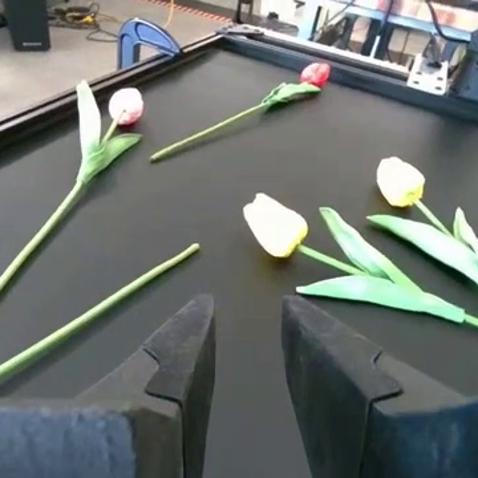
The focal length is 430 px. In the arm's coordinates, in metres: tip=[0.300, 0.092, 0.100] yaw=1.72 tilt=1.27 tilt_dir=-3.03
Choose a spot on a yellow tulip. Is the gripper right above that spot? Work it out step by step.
Yellow tulip: pixel (274, 226)
Spot straight below the gripper: below the image
Offset right in the image ≈ 0.039 m
Offset up in the image ≈ 0.156 m
Image right, in the arm's axes = (cos(yaw), sin(yaw)) = (cos(1.72), sin(1.72)) = (-0.149, 0.989)
Image up, in the arm's axes = (-sin(yaw), cos(yaw)) = (-0.989, -0.149)
Move = offset right * image right + offset up * image up = 0.039 * (-0.149, 0.989) + 0.156 * (-0.989, -0.149) = (-0.160, 0.015) m
New position = tip + move = (0.300, 0.092) + (-0.160, 0.015) = (0.140, 0.107) m
Distance to move = sqrt((-0.160)^2 + 0.015^2) = 0.161 m
Lined up (within 0.02 m)? 0.161 >= 0.02, so no
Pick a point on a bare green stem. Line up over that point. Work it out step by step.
Bare green stem: pixel (84, 319)
Spot straight below the gripper: below the image
Offset right in the image ≈ -0.068 m
Offset up in the image ≈ 0.084 m
Image right, in the arm's axes = (cos(yaw), sin(yaw)) = (cos(1.72), sin(1.72)) = (-0.149, 0.989)
Image up, in the arm's axes = (-sin(yaw), cos(yaw)) = (-0.989, -0.149)
Move = offset right * image right + offset up * image up = -0.068 * (-0.149, 0.989) + 0.084 * (-0.989, -0.149) = (-0.073, -0.080) m
New position = tip + move = (0.300, 0.092) + (-0.073, -0.080) = (0.227, 0.012) m
Distance to move = sqrt((-0.073)^2 + (-0.080)^2) = 0.108 m
Lined up before the move (within 0.02 m)? 0.108 >= 0.02, so no
